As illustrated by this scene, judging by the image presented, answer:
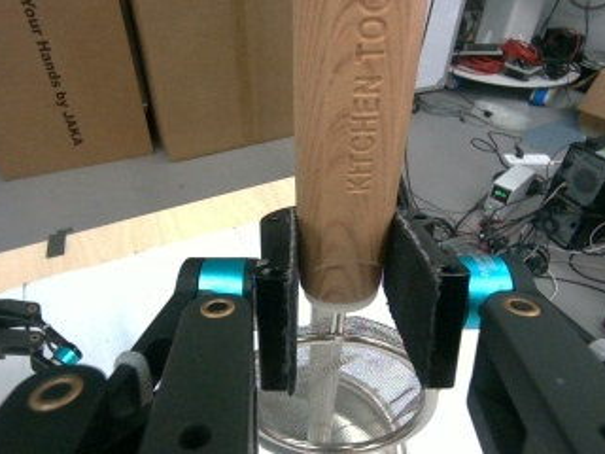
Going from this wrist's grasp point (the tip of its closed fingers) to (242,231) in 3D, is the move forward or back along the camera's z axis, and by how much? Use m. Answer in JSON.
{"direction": "forward", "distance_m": 0.431}

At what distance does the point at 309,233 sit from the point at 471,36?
3212 mm

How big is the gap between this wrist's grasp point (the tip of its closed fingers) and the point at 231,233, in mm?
438

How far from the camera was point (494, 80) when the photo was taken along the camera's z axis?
248.8cm

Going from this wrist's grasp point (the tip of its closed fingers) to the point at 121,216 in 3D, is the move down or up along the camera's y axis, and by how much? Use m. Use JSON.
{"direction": "up", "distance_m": 0.047}

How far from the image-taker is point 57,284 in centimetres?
46.6

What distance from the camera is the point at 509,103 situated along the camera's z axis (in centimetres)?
257.7

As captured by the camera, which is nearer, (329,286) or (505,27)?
(329,286)

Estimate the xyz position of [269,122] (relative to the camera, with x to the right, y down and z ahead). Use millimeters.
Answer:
(-160, -508, 1989)

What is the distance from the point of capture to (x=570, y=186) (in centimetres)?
143.8

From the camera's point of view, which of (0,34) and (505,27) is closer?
(0,34)

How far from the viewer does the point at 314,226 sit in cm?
9.3

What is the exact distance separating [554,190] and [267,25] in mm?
1292

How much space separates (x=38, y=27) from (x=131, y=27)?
328 mm

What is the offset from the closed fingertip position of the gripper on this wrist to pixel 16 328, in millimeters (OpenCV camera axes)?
(-205, 63, 167)

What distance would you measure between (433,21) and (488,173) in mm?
989

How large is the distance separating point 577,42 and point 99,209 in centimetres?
303.9

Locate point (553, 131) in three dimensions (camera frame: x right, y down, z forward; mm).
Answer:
(1406, -536, 2299)

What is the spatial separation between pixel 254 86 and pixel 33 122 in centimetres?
90.6

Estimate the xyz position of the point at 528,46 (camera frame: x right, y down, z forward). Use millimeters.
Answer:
(1403, -1122, 2540)

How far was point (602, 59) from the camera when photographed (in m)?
2.714

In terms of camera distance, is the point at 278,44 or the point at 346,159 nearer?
the point at 346,159

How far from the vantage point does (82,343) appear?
408mm

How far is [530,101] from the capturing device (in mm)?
2601

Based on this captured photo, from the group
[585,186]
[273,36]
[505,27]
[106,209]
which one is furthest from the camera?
[505,27]

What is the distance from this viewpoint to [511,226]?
156.1 cm

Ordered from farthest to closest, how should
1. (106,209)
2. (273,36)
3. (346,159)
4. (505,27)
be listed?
(505,27)
(273,36)
(106,209)
(346,159)
